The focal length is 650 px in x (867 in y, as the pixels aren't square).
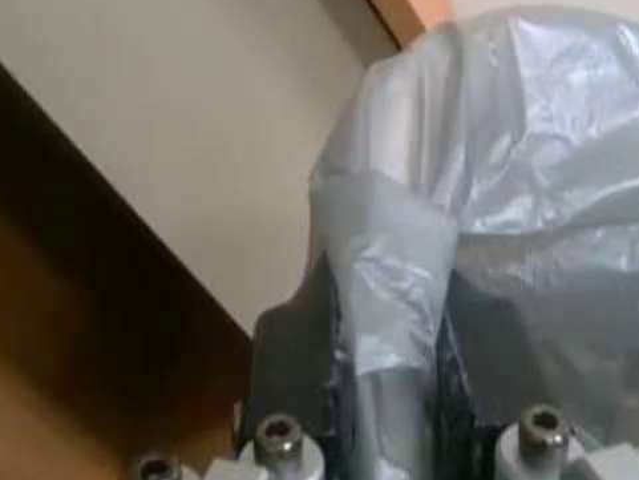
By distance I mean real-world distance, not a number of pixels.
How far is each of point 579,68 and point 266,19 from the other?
0.177 m

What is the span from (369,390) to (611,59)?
0.334ft

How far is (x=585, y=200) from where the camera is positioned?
0.164m

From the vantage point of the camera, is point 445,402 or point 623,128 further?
point 623,128

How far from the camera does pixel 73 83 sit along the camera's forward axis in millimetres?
320

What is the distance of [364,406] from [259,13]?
223mm

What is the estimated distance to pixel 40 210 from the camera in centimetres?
62.1

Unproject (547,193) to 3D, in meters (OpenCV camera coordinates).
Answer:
(0.058, -0.009, 0.162)

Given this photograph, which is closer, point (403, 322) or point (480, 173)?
point (403, 322)

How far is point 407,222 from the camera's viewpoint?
129 millimetres

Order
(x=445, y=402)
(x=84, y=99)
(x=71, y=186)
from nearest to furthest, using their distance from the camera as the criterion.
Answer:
(x=445, y=402), (x=84, y=99), (x=71, y=186)

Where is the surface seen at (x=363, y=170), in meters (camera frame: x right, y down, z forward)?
(0.010, -0.011, 0.139)

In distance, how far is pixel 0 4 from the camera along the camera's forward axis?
30.4 cm

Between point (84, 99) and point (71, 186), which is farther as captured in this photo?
point (71, 186)

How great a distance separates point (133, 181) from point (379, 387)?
0.256 meters

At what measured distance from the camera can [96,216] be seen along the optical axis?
2.226ft

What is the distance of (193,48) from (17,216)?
0.358 meters

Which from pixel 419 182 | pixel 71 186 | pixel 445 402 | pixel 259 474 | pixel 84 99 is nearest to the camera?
pixel 259 474

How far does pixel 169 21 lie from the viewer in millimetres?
310

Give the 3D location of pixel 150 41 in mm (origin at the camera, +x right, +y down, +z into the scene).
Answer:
(-80, -71, 313)

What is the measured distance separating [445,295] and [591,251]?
0.186ft

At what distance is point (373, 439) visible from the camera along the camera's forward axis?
112 millimetres

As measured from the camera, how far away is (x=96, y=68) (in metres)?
0.318
